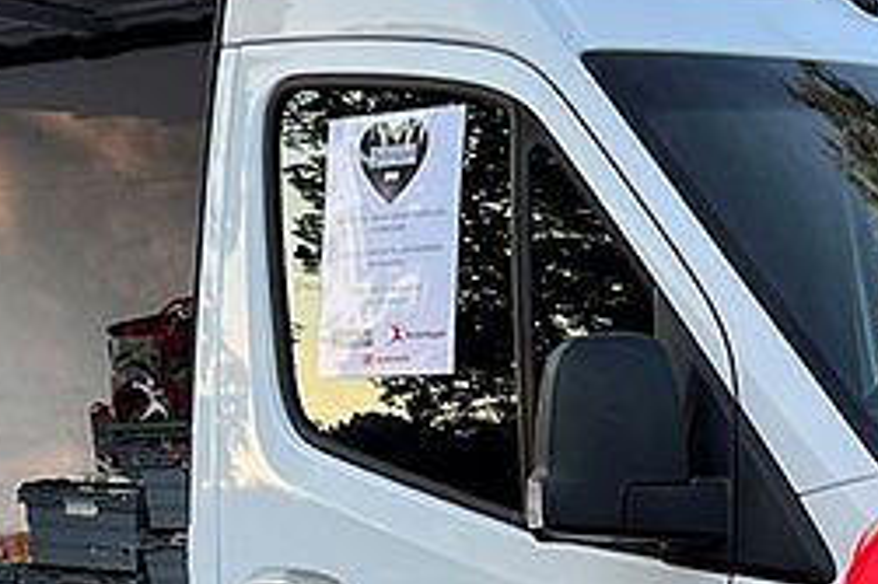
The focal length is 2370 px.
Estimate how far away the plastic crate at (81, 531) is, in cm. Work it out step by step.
Edge pixels: (26, 525), (145, 525)
Real size ≈ 30.4 cm
Size in the image = 145 - 26 = 119 px
Depth = focal length × real size / size in the image = 2370 × 30.4 / 119 = 605.4 cm
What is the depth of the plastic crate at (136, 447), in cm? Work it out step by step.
Edge pixels: (96, 450), (190, 446)
Real size ≈ 24.5 cm
Size in the image = √((190 - 96)² + (450 - 446)²) = 94 px
Depth = focal length × real size / size in the image = 2370 × 24.5 / 94 = 617.7 cm
